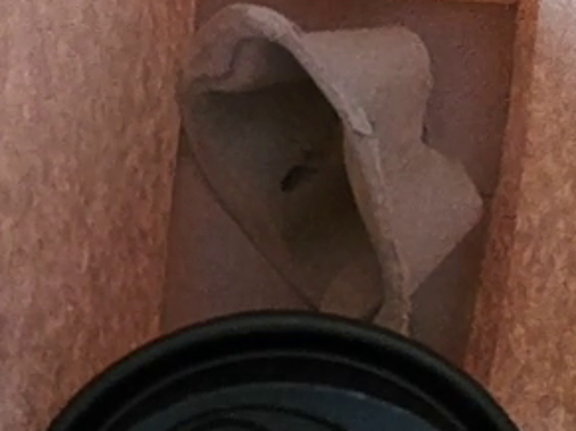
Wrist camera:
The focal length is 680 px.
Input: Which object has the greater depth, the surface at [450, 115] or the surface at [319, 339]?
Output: The surface at [450, 115]
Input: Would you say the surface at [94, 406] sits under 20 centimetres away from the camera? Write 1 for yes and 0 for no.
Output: 1
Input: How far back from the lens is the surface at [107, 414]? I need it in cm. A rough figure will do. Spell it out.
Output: Nine centimetres
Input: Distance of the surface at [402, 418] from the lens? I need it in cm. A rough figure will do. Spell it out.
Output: Nine centimetres
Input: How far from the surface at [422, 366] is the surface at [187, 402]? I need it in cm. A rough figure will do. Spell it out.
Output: Three centimetres
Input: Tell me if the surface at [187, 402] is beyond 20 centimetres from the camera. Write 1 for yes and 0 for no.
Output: 0
